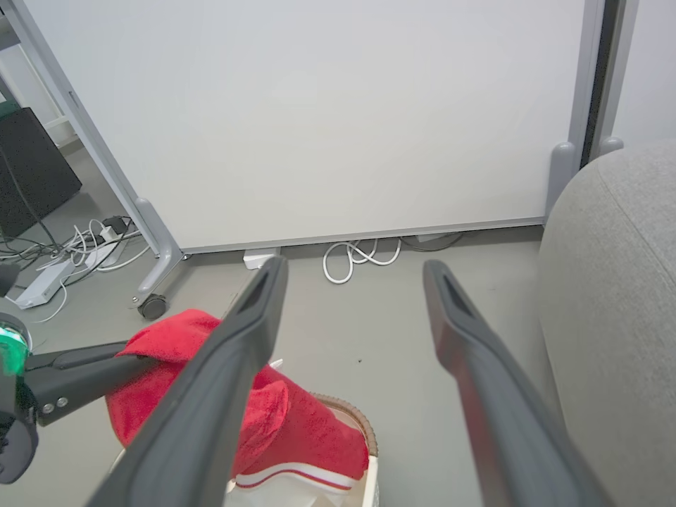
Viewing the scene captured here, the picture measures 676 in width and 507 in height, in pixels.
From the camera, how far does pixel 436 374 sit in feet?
1.89

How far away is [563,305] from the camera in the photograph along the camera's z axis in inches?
14.22

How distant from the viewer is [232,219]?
0.87m

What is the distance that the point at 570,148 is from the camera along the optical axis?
0.60 meters

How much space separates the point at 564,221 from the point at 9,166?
2.13 metres

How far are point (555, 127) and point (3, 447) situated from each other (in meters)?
0.77

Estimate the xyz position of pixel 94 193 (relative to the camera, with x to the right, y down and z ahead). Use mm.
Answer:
(-1283, -317, 1859)

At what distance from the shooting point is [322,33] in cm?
57.4

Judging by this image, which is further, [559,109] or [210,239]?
[210,239]

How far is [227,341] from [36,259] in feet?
5.50

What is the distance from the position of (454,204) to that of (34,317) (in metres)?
1.21

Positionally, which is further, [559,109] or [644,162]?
[559,109]

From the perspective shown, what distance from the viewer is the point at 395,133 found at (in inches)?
25.89

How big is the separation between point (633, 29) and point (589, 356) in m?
0.53

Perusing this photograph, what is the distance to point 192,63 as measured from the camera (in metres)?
0.65

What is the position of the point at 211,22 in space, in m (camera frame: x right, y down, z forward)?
(-0.219, -0.400, 0.597)

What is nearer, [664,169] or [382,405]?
[664,169]

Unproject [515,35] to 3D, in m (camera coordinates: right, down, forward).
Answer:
(0.282, -0.348, 0.519)

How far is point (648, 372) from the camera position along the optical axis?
0.689 feet

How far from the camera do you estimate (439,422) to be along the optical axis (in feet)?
1.69

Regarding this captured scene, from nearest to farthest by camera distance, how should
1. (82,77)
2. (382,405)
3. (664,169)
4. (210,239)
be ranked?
(664,169), (382,405), (82,77), (210,239)

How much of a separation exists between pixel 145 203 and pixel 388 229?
24.02 inches

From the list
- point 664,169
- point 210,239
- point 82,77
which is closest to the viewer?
point 664,169
